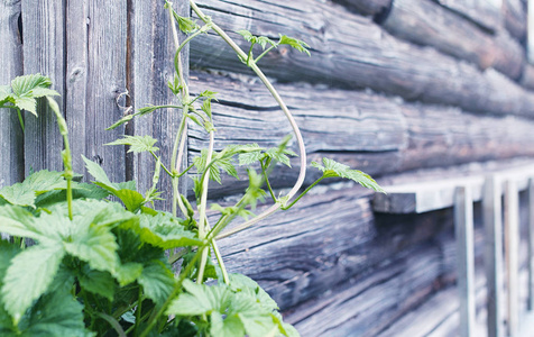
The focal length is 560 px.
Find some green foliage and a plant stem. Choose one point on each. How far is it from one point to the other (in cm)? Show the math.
Green foliage: at (347, 174), depth ≈ 77.2 cm
Plant stem: at (203, 208), depth ≈ 75.9 cm
Offset in the image plane ≈ 20.0 cm
Depth offset = 77.2 - 75.9 = 1.3 cm
Total distance = √(offset in the image plane² + depth offset²) = √(20.0² + 1.3²) = 20.0 cm
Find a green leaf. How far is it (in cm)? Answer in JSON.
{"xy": [163, 231], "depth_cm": 68.4}
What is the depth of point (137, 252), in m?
0.665
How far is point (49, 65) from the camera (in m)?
0.864
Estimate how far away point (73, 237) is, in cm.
61.6
